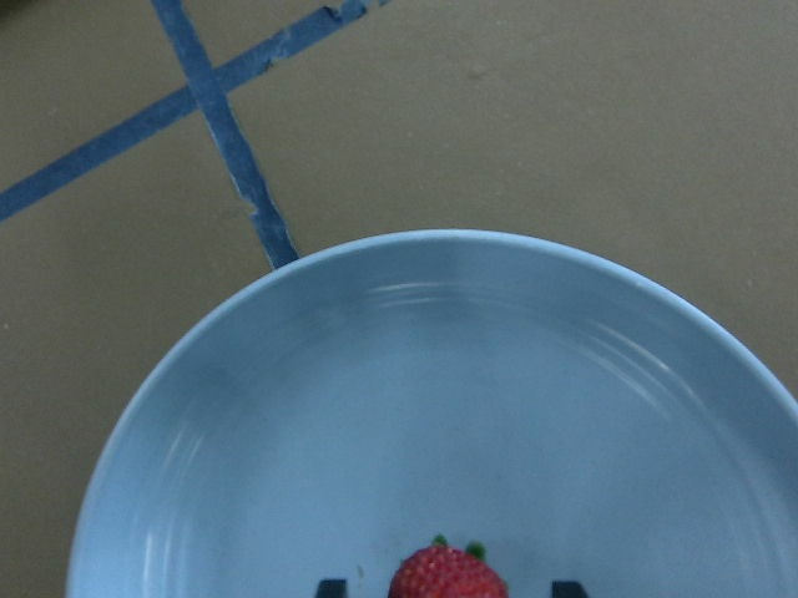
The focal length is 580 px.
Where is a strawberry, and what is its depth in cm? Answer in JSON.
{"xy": [447, 576], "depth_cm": 14.3}
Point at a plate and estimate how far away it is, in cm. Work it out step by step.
Position in the image: (437, 399)
Opposite edges: (432, 232), (432, 537)
Size in the image = 537 - 232 = 305 px
True size ≈ 8.5 cm
Distance = focal length * true size / size in the image = 580 * 8.5 / 305 = 16.2 cm
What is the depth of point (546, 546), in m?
0.156
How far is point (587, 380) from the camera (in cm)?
15.6
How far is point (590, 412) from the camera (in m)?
0.156
